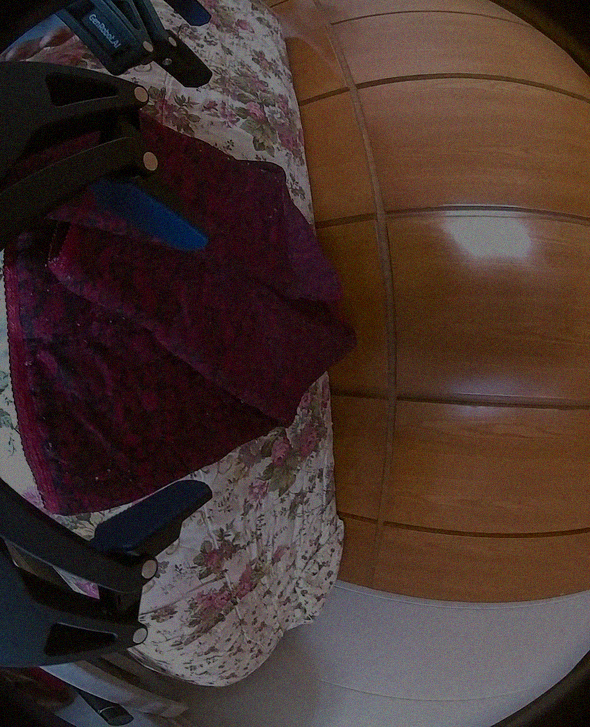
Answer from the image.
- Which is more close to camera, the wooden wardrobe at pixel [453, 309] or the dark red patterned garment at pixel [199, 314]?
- The dark red patterned garment is closer to the camera.
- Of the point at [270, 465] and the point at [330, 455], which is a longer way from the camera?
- My answer is the point at [330, 455].
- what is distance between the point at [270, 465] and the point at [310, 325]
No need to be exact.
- Roughly 25 centimeters.
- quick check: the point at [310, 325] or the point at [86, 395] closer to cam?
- Looks like the point at [86, 395].
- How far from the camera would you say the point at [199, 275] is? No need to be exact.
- Its depth is about 26 centimeters.
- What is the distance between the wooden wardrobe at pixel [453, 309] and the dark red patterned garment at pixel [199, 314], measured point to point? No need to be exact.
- Straight line: 49 centimeters.
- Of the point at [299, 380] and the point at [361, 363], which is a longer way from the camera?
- The point at [361, 363], it's more distant.
